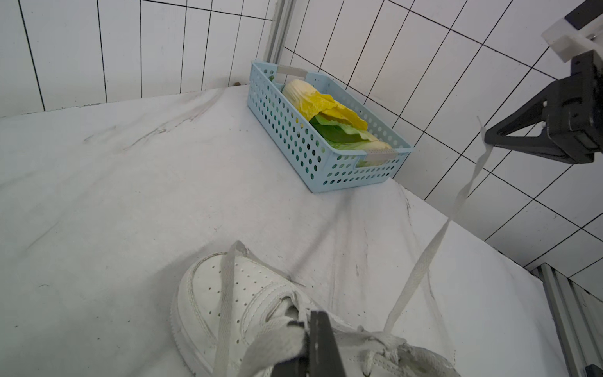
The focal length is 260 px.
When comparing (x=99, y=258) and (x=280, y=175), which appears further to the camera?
(x=280, y=175)

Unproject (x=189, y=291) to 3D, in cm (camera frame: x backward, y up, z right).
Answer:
(-19.3, -7.1, -8.3)

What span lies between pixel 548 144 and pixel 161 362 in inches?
14.17

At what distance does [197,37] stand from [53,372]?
1.548 ft

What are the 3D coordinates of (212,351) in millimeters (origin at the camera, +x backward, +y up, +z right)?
(-176, -102, -60)

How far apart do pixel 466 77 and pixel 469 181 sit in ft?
0.608

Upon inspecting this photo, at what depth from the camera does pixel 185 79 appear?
0.486 m

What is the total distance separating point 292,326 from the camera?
0.086 m

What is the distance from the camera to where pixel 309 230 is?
1.119 feet

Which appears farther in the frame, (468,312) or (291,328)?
(468,312)

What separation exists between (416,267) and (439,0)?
1.379 feet

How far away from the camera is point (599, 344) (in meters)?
0.389

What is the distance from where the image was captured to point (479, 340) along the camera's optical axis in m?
0.322

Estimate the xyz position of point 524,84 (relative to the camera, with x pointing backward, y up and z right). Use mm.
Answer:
(-436, 160, 362)

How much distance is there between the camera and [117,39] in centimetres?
36.1

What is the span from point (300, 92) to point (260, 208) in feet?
0.807

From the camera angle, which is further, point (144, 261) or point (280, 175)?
point (280, 175)

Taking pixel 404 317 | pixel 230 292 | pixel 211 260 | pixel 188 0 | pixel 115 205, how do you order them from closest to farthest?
1. pixel 230 292
2. pixel 211 260
3. pixel 115 205
4. pixel 404 317
5. pixel 188 0

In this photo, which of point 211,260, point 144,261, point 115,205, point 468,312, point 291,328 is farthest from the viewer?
point 468,312

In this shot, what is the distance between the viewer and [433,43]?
1.565ft

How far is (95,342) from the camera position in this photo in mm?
183

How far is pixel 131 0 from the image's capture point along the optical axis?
0.351 metres

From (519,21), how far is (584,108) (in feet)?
1.000
